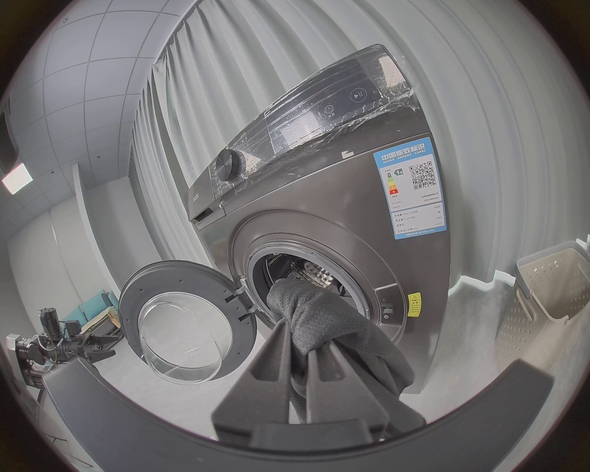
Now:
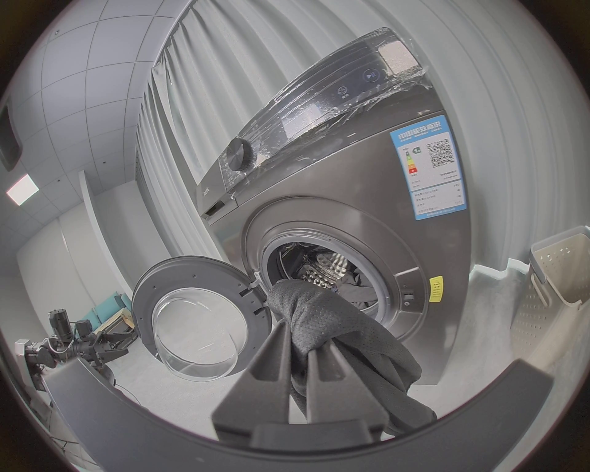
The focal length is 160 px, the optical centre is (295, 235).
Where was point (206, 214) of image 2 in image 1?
[195, 219]
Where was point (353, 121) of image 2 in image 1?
[337, 140]
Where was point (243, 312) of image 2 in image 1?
[228, 317]
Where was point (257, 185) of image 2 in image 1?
[244, 196]
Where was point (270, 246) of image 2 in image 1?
[255, 255]
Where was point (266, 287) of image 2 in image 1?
[252, 293]
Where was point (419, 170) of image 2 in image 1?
[400, 191]
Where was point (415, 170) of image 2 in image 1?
[396, 191]
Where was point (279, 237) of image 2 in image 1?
[264, 248]
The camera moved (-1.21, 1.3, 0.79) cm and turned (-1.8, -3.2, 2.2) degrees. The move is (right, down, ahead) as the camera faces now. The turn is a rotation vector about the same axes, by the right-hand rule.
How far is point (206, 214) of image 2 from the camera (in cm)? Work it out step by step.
Match in image 1: (195, 219)
Lens distortion: too large to triangulate
Depth by eye: about 43.0 cm
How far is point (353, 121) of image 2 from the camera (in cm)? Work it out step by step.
Match in image 1: (337, 140)
Lens distortion: too large to triangulate
Depth by eye: about 15.4 cm
